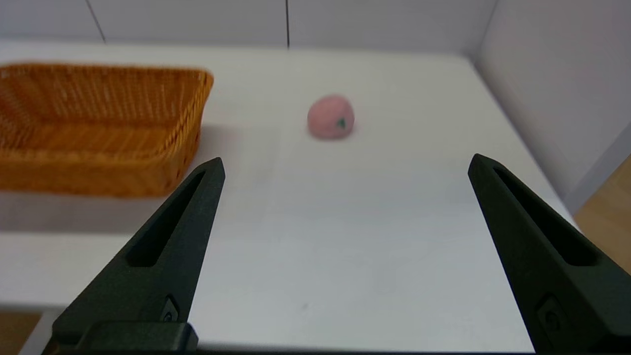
Depth reading at the peach at (x=330, y=117) (centimeters)? Leave out the unit.
40.2
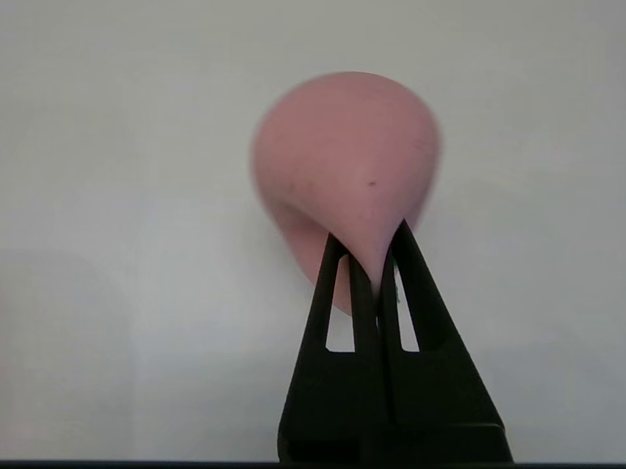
Depth reading at the point at (x=565, y=277) (centimeters)? Leave out the unit.
17.2
